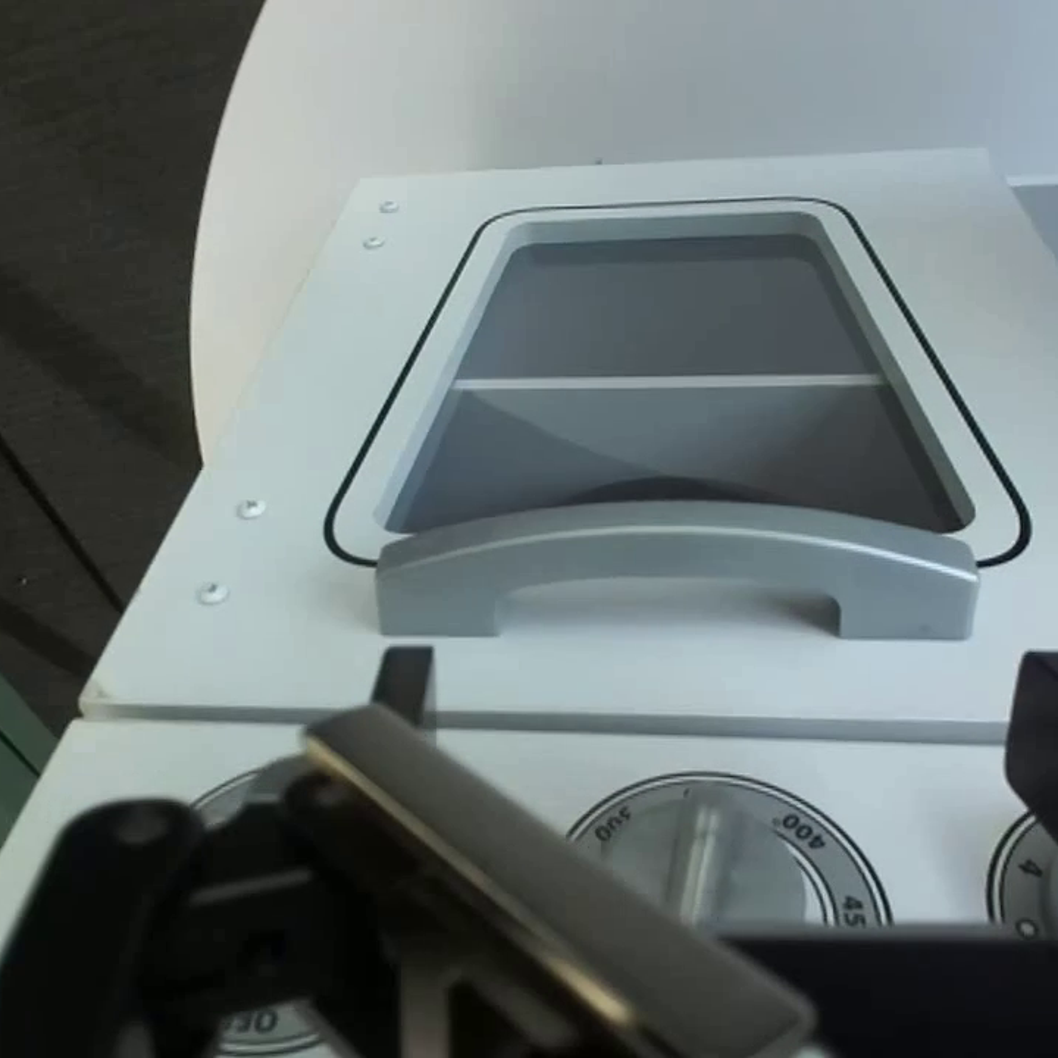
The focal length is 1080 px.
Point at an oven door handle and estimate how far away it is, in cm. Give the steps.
Pixel: (894, 570)
Endpoints: (376, 567), (977, 572)
Size in the image = sqrt((977 - 376)**2 + (572 - 567)**2) = 601 px
True size ~ 12.1 cm
Distance from the camera = focal length * true size / size in the image = 1080 * 12.1 / 601 = 21.7 cm
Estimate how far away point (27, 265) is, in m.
1.354
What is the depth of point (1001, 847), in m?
0.186
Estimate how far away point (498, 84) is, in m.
0.476
